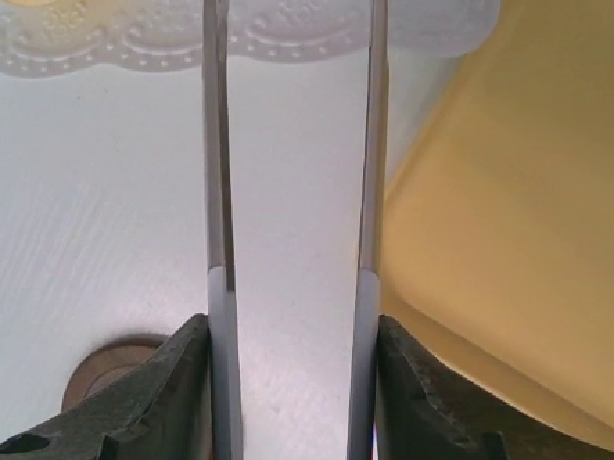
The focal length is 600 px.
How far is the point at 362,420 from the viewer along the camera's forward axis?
131 mm

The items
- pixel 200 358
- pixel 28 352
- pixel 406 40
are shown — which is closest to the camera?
pixel 200 358

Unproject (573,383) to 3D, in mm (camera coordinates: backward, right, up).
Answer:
(-234, 105, -61)

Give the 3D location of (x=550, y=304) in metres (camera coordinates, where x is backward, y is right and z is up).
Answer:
(-0.231, 0.095, -0.029)

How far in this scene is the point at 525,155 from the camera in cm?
22.6

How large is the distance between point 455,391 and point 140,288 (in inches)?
7.97

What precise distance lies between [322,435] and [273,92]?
15.0cm

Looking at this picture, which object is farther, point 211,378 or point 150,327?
point 150,327

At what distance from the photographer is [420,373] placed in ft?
0.333

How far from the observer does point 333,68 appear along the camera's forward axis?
0.237 meters

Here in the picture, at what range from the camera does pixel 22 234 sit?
0.919ft

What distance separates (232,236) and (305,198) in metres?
0.036

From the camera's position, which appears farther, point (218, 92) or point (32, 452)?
point (218, 92)

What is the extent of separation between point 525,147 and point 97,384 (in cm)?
21.4

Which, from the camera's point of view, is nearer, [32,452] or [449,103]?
[32,452]

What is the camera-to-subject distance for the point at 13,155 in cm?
27.5

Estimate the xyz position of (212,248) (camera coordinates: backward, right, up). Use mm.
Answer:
(-252, -40, -8)

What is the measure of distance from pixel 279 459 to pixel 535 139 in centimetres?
17.5

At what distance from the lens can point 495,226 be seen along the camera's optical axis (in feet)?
0.761

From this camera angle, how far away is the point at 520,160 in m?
0.227

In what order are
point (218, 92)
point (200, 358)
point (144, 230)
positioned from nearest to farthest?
1. point (200, 358)
2. point (218, 92)
3. point (144, 230)

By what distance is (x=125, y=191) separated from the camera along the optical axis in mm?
266

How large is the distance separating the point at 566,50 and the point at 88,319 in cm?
23.2
